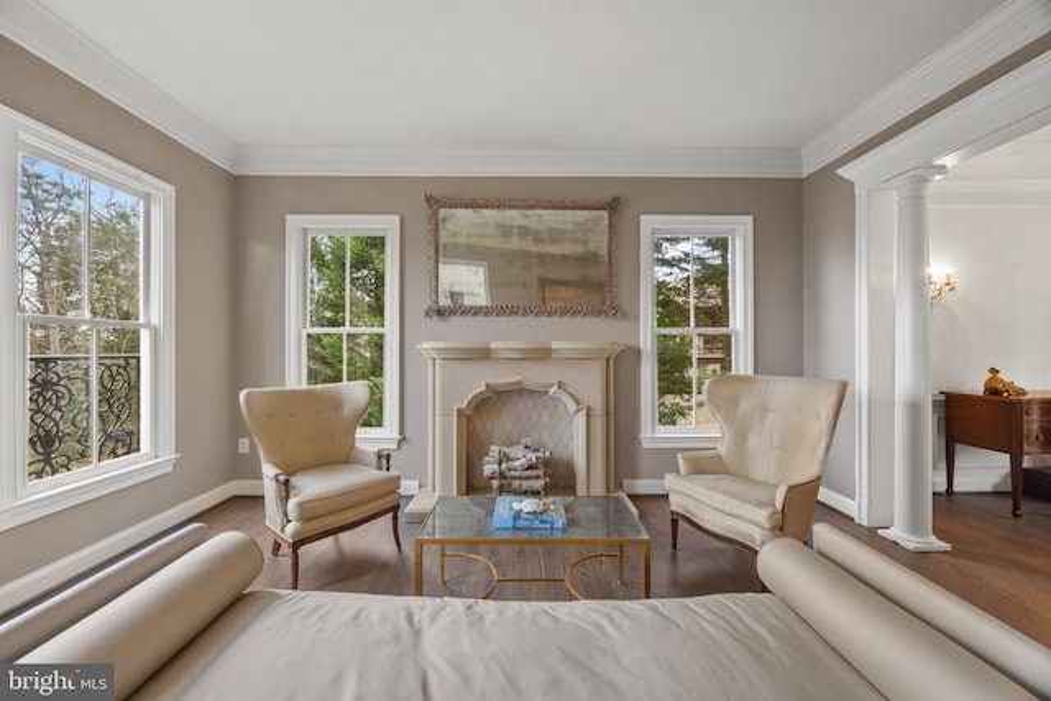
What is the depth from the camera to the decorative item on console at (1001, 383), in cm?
366.8
